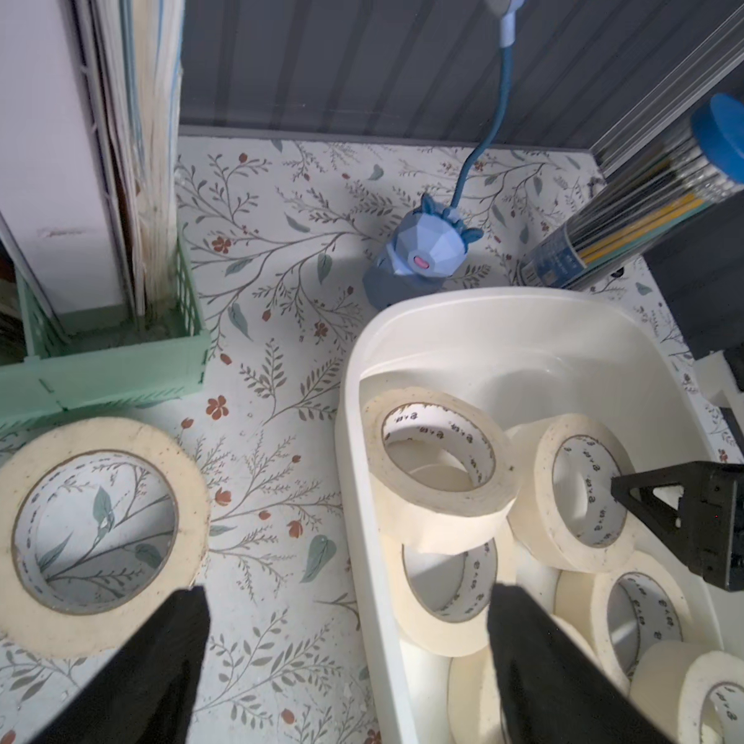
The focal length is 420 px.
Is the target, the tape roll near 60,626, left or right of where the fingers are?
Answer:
left
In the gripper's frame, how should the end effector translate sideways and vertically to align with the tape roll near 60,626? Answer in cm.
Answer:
left: 14.3, down: 11.6
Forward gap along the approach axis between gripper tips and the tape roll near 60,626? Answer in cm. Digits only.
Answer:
7.1
